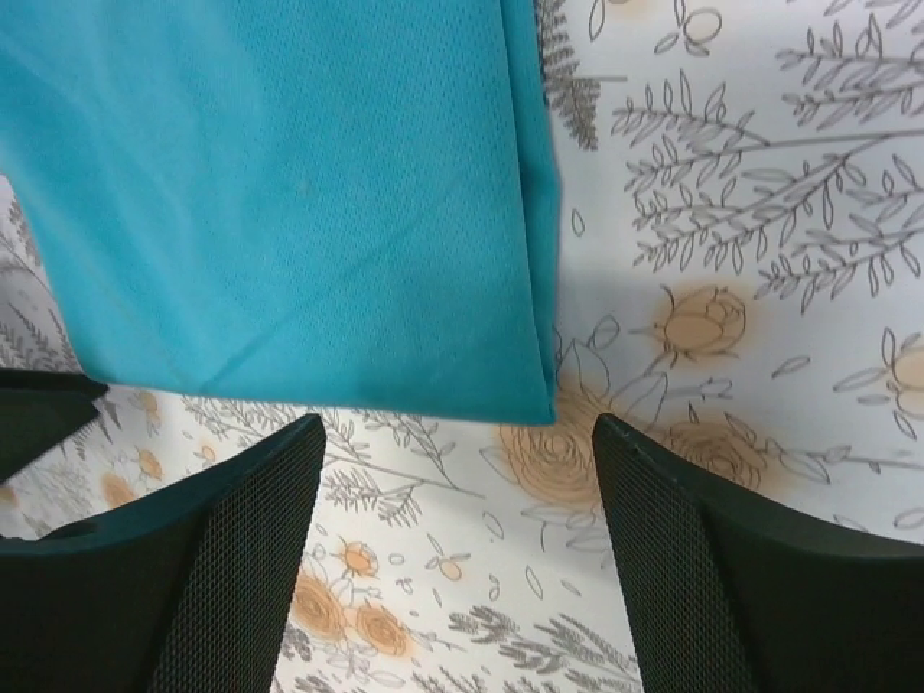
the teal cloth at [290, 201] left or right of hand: left
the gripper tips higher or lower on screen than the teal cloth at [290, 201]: lower
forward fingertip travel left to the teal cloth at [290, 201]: 2.3 in
